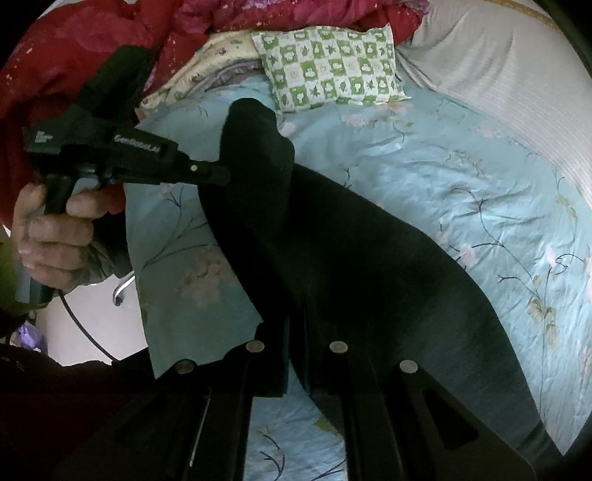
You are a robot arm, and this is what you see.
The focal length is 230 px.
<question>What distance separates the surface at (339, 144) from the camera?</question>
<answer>31.2cm.</answer>
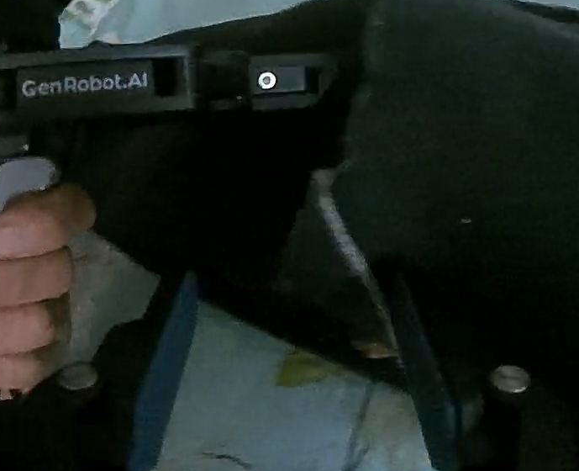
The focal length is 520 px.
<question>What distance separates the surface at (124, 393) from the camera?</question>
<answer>7.8cm.</answer>
